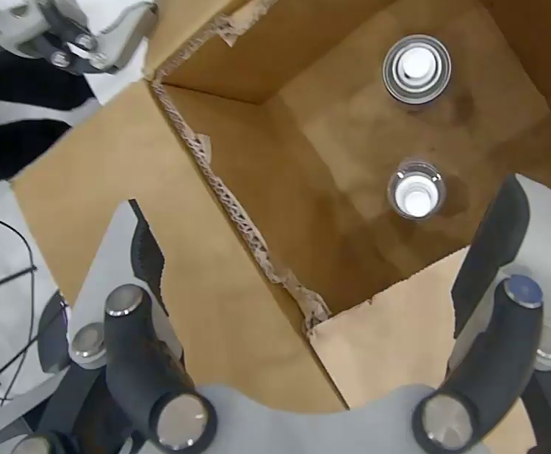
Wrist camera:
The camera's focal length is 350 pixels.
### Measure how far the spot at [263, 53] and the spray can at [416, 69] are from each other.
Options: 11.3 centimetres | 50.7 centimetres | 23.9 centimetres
11.3 centimetres

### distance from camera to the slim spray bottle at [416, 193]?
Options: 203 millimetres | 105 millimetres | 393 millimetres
203 millimetres

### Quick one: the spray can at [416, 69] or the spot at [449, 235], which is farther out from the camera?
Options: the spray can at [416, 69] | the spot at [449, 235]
the spot at [449, 235]

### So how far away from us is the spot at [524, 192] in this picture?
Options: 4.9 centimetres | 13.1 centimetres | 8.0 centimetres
8.0 centimetres

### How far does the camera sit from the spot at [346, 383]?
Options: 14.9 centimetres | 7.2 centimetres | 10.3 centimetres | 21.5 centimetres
21.5 centimetres

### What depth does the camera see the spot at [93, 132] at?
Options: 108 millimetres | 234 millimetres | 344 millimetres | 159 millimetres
234 millimetres

